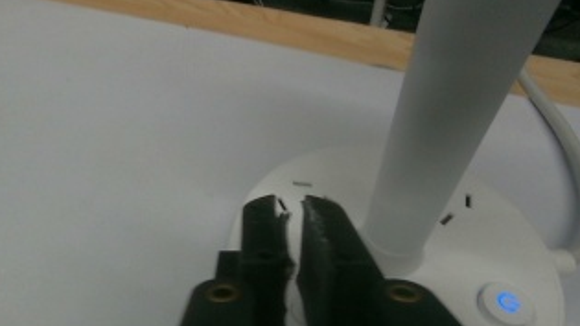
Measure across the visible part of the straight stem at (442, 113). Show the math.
True size ≈ 2.2 cm
Edges: (400, 90), (484, 136)
Apparent size = sqrt((484 - 400)^2 + (136 - 90)^2) = 96 px
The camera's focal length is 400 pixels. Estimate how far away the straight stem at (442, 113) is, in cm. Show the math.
Distance from the camera = focal length * true size / apparent size = 400 * 2.2 / 96 = 9.2 cm
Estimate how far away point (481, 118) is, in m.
0.088
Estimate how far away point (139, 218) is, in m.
0.192
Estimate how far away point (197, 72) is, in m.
0.270
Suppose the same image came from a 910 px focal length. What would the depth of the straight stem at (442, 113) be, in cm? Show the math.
Distance from the camera = focal length * true size / apparent size = 910 * 2.2 / 96 = 20.9 cm
